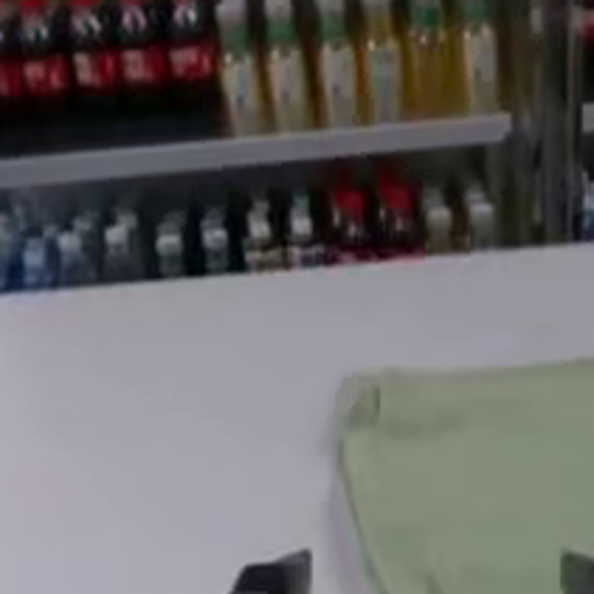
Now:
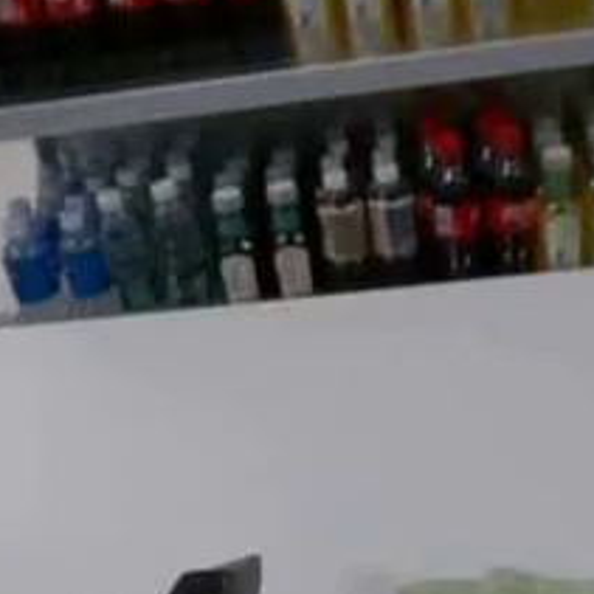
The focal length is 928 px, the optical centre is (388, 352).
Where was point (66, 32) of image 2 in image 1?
[42, 103]
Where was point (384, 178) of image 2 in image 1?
[300, 230]
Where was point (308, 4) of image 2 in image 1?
[241, 89]
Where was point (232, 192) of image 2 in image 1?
[172, 239]
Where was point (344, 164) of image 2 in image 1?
[267, 218]
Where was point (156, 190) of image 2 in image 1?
[109, 234]
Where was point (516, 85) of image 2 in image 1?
[406, 162]
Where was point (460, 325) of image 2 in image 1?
[364, 282]
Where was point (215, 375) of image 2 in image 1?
[223, 306]
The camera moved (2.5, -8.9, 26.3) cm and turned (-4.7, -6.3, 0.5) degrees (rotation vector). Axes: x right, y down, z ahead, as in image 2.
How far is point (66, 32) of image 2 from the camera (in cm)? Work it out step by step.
Match in image 1: (42, 103)
Lens distortion: small
Corrected for the turn = (42, 103) rotated by (4.7, 6.3, -0.5) degrees = (145, 32)
Parallax in x = 145 - 66 = 79 px
Pixels from centre = 145 - 388 = -243 px
Depth = (focal length * move right - pixels from centre * move ahead) / parallax = (928 * 2.5 - (-243) * 26.3) / 79 = (2320 - (-6390.9)) / 79 = 8710.9 / 79 = 110.3 cm
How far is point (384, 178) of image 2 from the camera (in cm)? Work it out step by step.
Match in image 1: (300, 230)
Lens distortion: small
Corrected for the turn = (300, 230) rotated by (4.7, 6.3, -0.5) degrees = (400, 153)
Parallax in y = 153 - 178 = -25 px
Pixels from centre = 153 - 352 = -199 px
Depth = (focal length * move down - pixels from centre * move ahead) / parallax = (928 * (-8.9) - (-199) * 26.3) / (-25) = (-8259.2 - (-5233.7)) / (-25) = -3025.5 / (-25) = 121.0 cm
